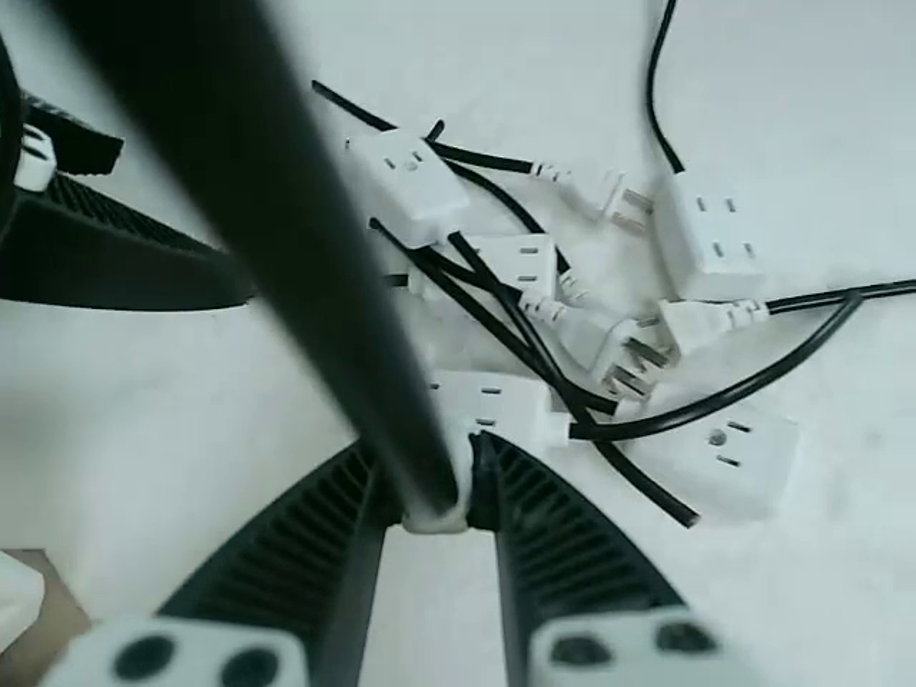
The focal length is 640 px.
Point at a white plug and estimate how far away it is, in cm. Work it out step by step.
Location: (704, 235)
Edge pixels: (688, 170), (721, 299)
Span in pixels = √((721 - 688)² + (299 - 170)²) = 133 px
Real span ≈ 4.9 cm
Distance from the camera = focal length × real span / span in pixels = 640 × 4.9 / 133 = 23.6 cm
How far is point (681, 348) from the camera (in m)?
0.231
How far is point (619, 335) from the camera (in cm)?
21.7
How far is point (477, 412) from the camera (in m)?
0.214
